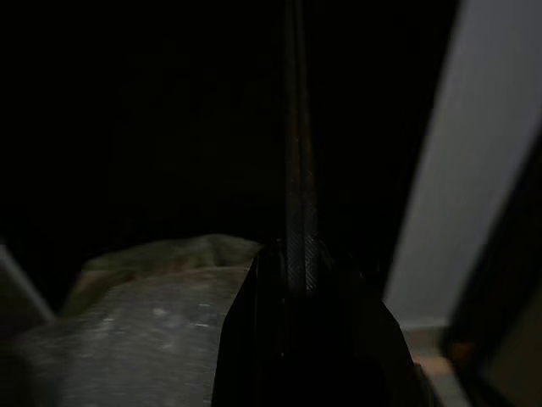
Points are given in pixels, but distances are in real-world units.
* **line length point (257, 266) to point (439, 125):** 51.1 cm.
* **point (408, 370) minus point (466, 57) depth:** -38.9 cm.
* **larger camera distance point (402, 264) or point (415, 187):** Point (402, 264).
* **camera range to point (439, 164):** 54.8 cm.
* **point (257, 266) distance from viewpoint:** 8.5 cm.
